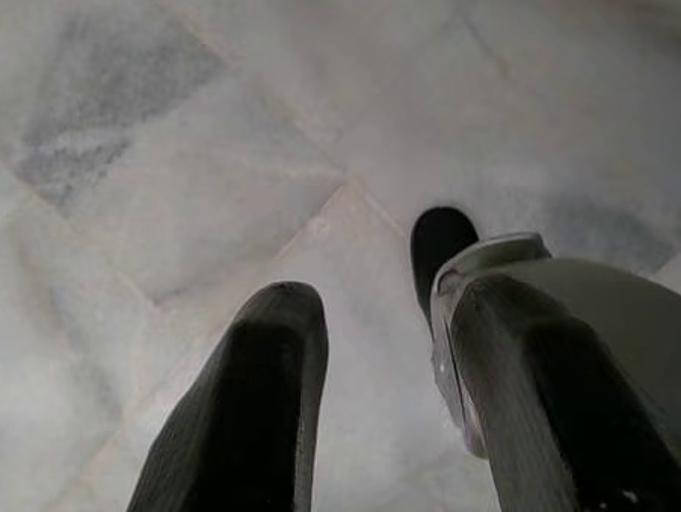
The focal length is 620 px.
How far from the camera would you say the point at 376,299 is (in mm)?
660

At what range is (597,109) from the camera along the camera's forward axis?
24.50 inches

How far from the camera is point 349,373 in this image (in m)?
0.669

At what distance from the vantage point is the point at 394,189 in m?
0.650

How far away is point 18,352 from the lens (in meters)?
0.722

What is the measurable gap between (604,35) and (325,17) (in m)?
0.291

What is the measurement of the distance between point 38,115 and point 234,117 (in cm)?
23.3

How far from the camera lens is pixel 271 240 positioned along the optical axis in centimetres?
67.0

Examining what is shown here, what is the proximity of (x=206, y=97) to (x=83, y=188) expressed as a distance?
17.7 centimetres

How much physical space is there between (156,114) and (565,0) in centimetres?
45.4

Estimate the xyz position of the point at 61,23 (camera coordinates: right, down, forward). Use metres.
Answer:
(-0.316, -0.263, 0.686)

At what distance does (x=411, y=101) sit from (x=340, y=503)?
45.2 centimetres

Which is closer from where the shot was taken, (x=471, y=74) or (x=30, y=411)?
(x=471, y=74)

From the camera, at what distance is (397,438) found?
26.37 inches

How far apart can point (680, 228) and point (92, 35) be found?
0.670 meters

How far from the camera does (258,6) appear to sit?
0.655 metres

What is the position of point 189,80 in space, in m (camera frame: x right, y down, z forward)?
(-0.166, -0.194, 0.670)

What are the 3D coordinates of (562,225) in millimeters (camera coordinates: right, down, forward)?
(234, -32, 634)

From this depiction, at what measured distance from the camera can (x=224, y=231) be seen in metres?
0.676
